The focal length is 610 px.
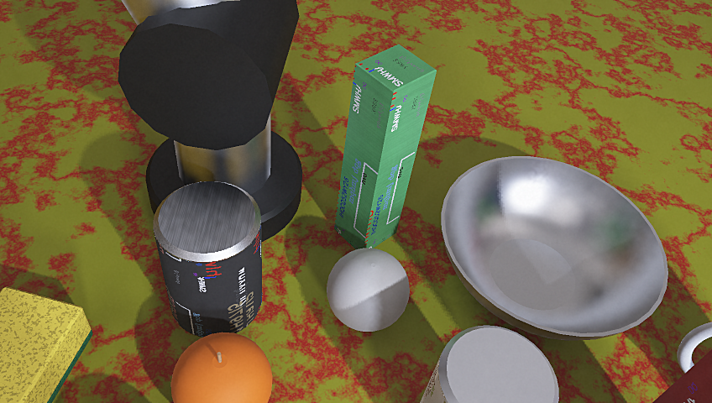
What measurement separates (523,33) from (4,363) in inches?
28.39

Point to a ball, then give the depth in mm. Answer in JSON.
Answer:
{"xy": [368, 290], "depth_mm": 457}

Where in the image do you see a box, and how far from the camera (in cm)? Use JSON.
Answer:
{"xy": [381, 143], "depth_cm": 45.3}

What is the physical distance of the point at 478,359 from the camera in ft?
1.222

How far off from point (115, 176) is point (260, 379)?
0.924ft

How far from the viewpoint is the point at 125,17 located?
0.763 m

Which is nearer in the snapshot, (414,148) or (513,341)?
(513,341)

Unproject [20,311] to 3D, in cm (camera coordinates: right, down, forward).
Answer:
(-24.2, 7.9, 43.9)

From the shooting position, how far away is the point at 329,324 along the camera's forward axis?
0.503m

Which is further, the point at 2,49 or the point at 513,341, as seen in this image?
the point at 2,49

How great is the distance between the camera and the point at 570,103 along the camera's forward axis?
74.3cm

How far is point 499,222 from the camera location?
0.586m

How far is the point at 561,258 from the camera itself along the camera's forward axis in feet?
1.877

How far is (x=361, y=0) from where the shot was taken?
852 millimetres

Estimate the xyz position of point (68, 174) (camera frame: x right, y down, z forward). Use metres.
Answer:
(-0.275, -0.026, 0.581)

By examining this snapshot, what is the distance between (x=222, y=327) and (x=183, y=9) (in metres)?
0.234

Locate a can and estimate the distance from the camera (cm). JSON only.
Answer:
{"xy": [211, 256], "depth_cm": 40.4}

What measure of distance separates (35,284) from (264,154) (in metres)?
0.215

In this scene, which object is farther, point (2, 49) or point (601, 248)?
point (2, 49)

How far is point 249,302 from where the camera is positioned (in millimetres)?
469

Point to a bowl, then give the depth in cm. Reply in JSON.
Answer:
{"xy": [552, 248], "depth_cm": 57.9}
